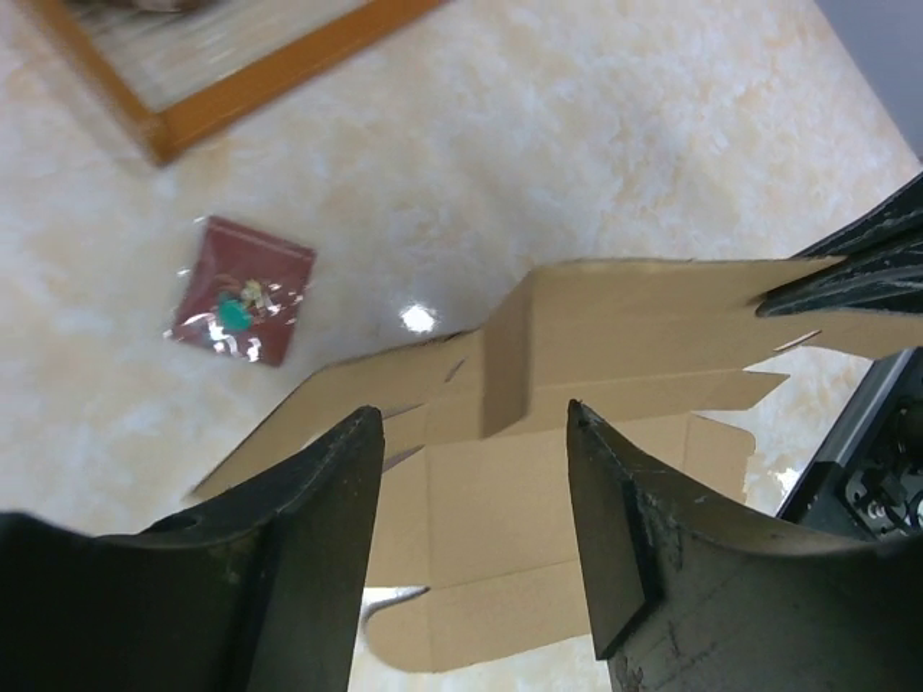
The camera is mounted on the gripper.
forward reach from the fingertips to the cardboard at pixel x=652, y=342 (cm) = 7
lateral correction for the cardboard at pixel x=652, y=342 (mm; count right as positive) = 72
